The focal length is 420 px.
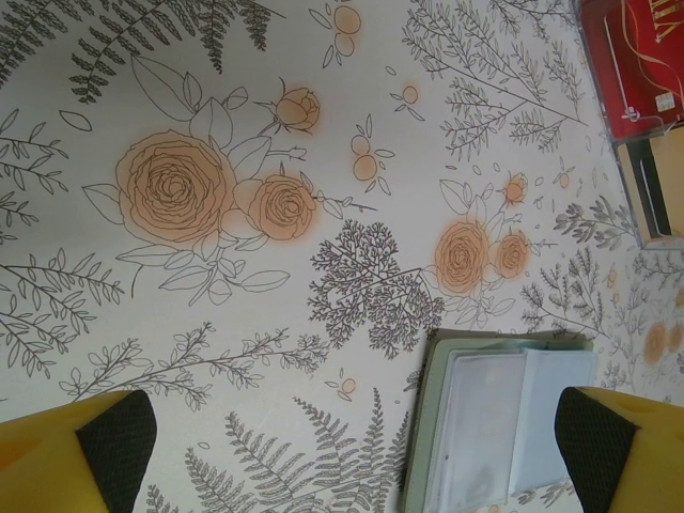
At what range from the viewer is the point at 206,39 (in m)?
0.146

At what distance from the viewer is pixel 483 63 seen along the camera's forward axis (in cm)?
21.5

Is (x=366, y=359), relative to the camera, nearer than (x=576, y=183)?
Yes

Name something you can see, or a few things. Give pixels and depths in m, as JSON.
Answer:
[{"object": "red card", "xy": [641, 53], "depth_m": 0.242}]

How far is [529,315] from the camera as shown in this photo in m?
0.264

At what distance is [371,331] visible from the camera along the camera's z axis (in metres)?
0.201

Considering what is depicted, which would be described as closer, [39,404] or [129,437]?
[129,437]

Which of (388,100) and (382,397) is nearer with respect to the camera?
(388,100)

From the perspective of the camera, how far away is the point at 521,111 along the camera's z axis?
0.769 feet

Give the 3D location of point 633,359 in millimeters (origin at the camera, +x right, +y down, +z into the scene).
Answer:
(241, 86, 346)

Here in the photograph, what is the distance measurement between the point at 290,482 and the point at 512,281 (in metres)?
0.166

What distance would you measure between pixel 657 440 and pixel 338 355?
0.139m

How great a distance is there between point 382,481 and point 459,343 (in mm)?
83

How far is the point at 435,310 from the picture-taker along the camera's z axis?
0.221 m

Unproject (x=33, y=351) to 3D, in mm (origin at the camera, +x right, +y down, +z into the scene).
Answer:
(-100, 30, 132)

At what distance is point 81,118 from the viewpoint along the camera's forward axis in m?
0.131

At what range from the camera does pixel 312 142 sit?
172 millimetres

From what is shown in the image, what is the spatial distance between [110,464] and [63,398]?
0.078 metres
